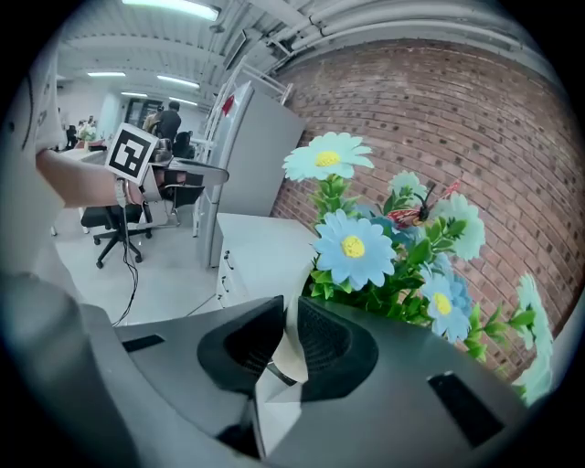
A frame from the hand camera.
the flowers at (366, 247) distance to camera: 10.0 cm
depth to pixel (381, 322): 6.1 cm
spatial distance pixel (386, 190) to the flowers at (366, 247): 71.3 cm
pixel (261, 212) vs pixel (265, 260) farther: Pixel (261, 212)
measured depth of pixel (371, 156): 65.9 cm
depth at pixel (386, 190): 61.9 cm
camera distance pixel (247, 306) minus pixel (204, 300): -82.3 cm
